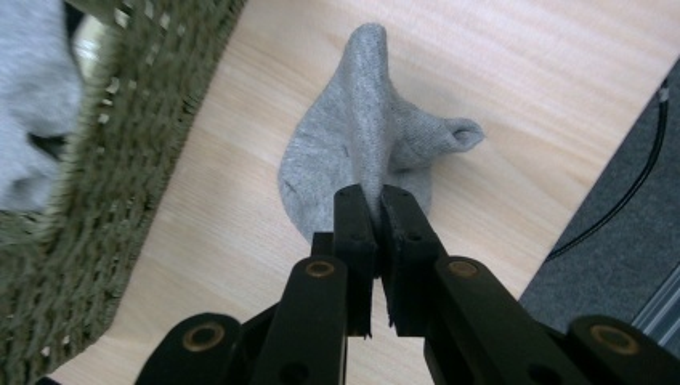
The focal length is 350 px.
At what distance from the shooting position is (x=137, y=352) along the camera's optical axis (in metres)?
0.21

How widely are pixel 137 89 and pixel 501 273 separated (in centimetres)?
18.3

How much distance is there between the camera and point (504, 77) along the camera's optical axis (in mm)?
162

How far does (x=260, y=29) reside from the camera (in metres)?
0.17

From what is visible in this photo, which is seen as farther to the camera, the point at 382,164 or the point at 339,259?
the point at 382,164

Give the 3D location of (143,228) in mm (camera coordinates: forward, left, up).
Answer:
(189, 106, -20)

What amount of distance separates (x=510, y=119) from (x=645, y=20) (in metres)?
0.07

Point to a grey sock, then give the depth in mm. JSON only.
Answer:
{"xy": [361, 151], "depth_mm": 113}

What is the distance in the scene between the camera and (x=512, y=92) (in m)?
0.16

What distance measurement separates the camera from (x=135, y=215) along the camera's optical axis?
0.573 ft

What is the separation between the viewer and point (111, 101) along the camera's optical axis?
122mm

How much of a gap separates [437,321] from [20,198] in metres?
0.20

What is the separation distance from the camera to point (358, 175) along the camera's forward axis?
11.8cm

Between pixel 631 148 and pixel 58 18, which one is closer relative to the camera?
pixel 58 18

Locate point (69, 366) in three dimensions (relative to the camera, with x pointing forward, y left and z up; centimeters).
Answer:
(21.9, 17.0, -11.0)

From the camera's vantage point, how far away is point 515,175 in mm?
168

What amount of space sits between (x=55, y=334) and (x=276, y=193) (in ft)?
0.40

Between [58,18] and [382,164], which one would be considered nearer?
[382,164]
